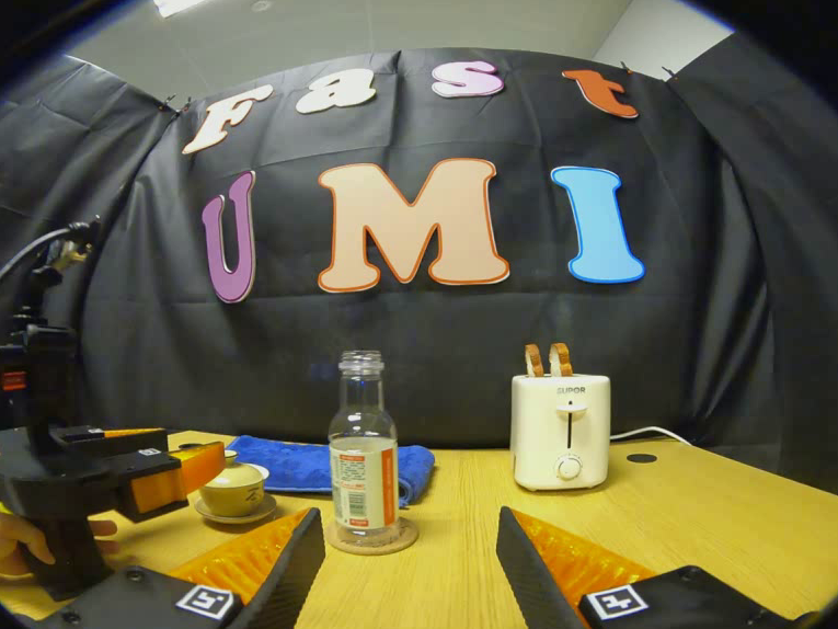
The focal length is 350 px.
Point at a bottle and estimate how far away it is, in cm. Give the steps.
Location: (359, 427)
Opposite edges: (330, 449), (396, 447)
Size in the image = √((396 - 330)² + (449 - 447)²) = 66 px
Actual size ≈ 5.8 cm
Distance = focal length × actual size / size in the image = 350 × 5.8 / 66 = 30.8 cm
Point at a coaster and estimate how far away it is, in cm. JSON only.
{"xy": [409, 532], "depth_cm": 32.9}
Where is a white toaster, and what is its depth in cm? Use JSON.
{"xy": [560, 424], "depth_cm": 40.8}
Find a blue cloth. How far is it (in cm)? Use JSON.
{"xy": [297, 460], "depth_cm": 47.9}
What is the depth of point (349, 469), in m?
0.29
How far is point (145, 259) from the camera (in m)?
0.70
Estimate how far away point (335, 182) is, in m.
0.65
